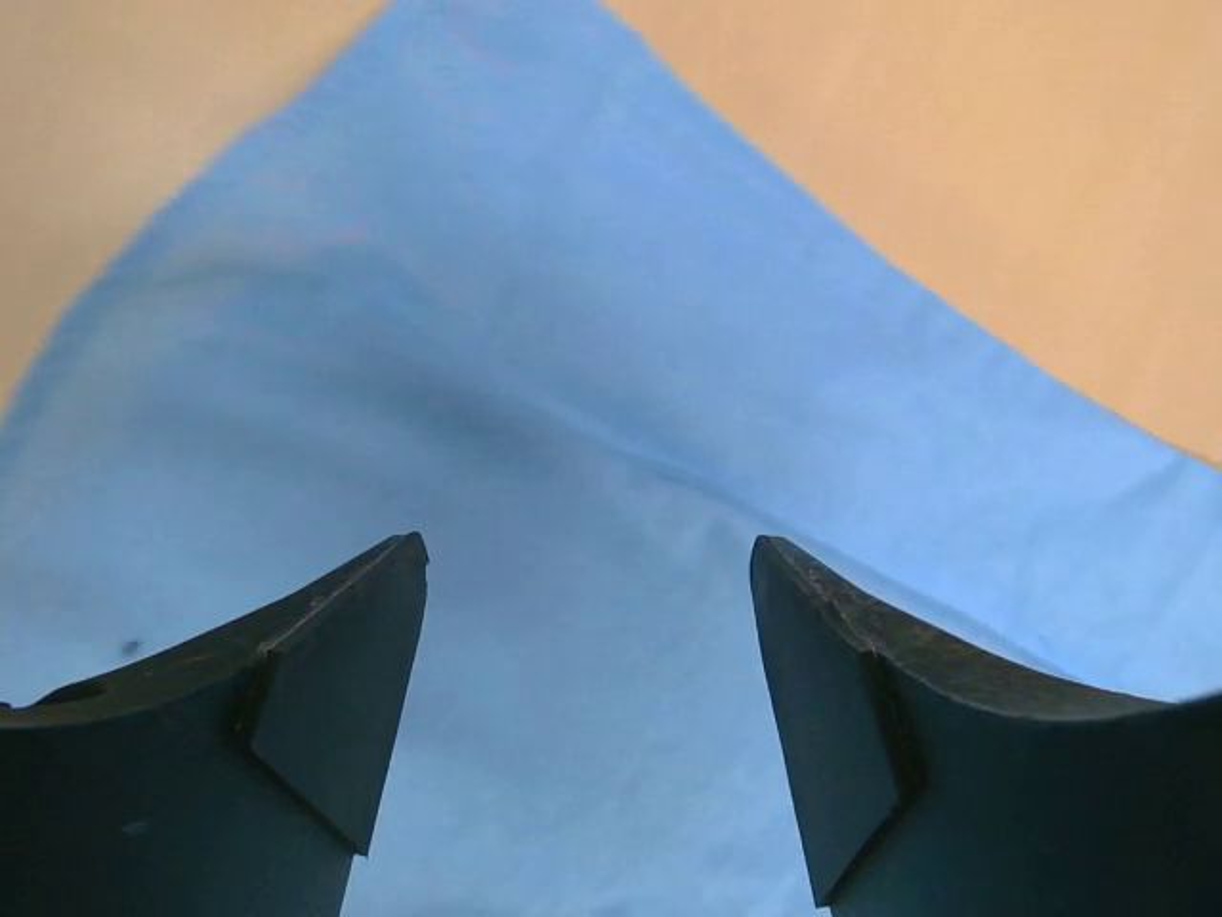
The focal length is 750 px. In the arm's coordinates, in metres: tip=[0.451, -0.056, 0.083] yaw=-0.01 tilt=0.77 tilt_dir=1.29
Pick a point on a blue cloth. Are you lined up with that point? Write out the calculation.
Blue cloth: pixel (493, 300)
Going straight down, the gripper lands at: (539, 494)
Offset right in the picture ~ -0.012 m
Offset up in the picture ~ 0.052 m
Picture right, in the arm's axes = (cos(yaw), sin(yaw)) = (cos(-0.01), sin(-0.01)) = (1.000, -0.010)
Picture up, in the arm's axes = (-sin(yaw), cos(yaw)) = (0.010, 1.000)
Move = offset right * picture right + offset up * picture up = -0.012 * (1.000, -0.010) + 0.052 * (0.010, 1.000) = (-0.011, 0.052) m
Target = tip + move = (0.451, -0.056) + (-0.011, 0.052) = (0.440, -0.004) m
Distance to move = sqrt((-0.011)**2 + 0.052**2) = 0.053 m
Lined up (within 0.02 m)? 0.053 >= 0.02, so no
